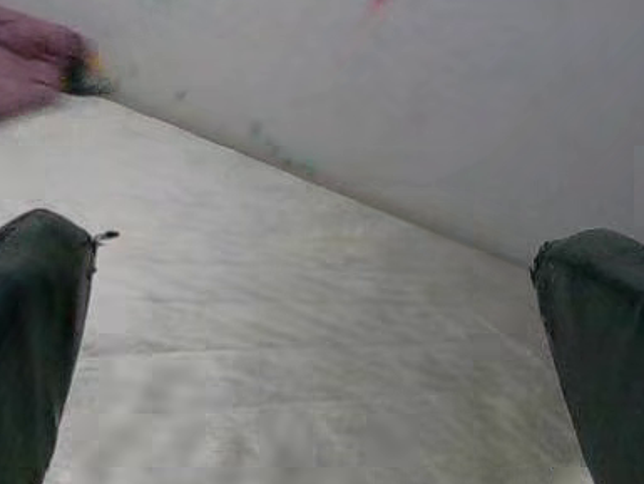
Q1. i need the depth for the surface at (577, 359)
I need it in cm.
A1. 9.8

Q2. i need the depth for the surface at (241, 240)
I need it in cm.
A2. 107.6

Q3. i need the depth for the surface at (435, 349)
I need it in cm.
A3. 99.5

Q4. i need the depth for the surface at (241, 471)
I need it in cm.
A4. 64.6

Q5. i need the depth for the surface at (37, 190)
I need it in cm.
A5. 97.4

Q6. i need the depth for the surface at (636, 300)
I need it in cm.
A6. 8.0

